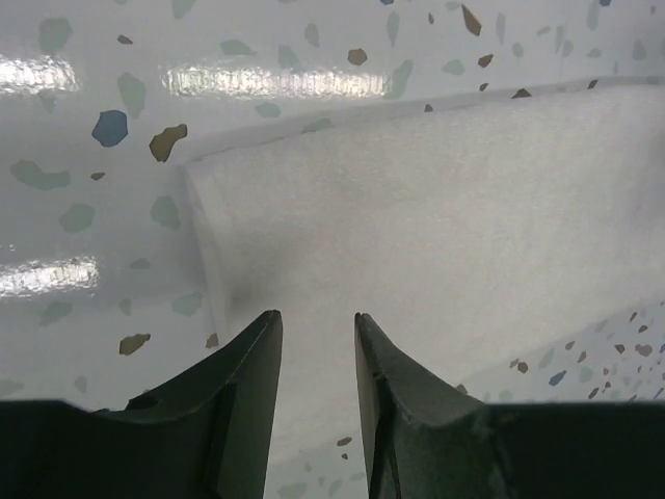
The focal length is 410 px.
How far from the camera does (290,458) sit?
25.0cm

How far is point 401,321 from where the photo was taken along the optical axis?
0.238 meters

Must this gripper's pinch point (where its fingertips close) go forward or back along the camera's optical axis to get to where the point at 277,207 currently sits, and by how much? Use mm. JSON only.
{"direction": "forward", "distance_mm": 52}

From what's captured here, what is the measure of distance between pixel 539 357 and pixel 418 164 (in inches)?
8.18

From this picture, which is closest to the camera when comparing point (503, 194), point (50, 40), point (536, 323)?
point (50, 40)

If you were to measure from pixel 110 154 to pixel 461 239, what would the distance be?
0.183 metres

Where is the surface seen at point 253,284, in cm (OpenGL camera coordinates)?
(-4.4, -1.6, -20.8)

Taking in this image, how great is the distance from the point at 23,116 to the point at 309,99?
0.382 feet

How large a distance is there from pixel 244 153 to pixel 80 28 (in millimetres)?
77

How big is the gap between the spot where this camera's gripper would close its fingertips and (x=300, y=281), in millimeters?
64

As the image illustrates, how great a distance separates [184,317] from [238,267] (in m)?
0.036

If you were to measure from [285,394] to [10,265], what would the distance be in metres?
0.141

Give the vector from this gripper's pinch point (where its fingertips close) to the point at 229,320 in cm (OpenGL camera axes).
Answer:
(-4.9, -1.1, -6.1)

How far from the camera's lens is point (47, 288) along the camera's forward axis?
6.80 inches

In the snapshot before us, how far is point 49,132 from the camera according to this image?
0.158 meters

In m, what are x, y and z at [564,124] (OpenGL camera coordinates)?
(0.131, 0.075, -0.233)

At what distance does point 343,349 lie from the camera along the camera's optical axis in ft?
0.763

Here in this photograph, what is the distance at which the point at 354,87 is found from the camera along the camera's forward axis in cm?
20.2

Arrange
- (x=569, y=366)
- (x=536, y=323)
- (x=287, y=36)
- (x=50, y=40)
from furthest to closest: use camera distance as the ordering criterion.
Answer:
(x=569, y=366) > (x=536, y=323) > (x=287, y=36) > (x=50, y=40)

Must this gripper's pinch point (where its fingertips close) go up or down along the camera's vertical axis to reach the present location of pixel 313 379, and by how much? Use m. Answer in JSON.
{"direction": "down", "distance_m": 0.048}

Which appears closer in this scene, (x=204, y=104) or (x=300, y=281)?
(x=204, y=104)

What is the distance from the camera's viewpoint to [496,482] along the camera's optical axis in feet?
0.100

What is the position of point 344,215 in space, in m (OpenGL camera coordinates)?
(0.003, 0.019, -0.203)

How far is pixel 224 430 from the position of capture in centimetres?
7.1

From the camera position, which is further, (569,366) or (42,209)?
(569,366)

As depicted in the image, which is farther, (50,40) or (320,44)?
(320,44)

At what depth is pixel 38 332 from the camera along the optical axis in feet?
0.577
